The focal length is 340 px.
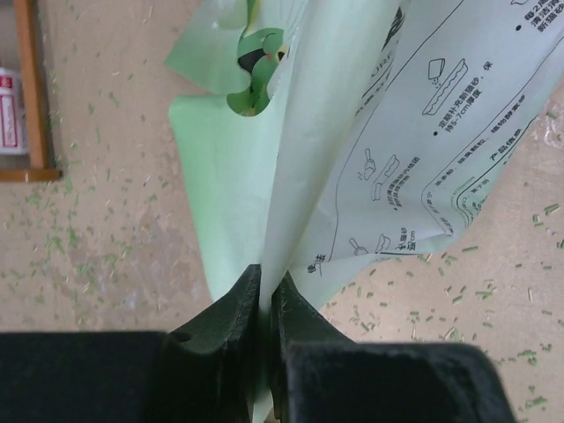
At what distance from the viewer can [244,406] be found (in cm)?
7.6

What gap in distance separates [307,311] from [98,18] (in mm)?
317

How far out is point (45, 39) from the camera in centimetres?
30.1

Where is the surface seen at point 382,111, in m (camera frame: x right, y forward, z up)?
(0.039, 0.141, 0.042)

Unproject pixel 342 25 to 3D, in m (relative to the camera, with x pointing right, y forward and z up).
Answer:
(0.013, 0.082, 0.046)

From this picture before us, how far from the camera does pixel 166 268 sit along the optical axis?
31.1 cm

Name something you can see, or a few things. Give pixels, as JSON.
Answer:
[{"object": "pale green bag", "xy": [352, 132]}]

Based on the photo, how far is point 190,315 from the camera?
12.31 inches

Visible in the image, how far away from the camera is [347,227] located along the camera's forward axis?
15.2cm

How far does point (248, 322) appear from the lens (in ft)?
0.282

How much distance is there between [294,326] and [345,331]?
0.213 m

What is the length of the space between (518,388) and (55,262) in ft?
1.393

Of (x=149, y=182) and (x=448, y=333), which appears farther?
(x=149, y=182)

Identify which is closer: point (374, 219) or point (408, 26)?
point (408, 26)

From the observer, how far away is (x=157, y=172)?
0.973ft

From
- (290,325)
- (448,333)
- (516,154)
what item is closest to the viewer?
(290,325)

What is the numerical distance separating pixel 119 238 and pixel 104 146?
3.32 inches

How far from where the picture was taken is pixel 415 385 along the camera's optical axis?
3.1 centimetres
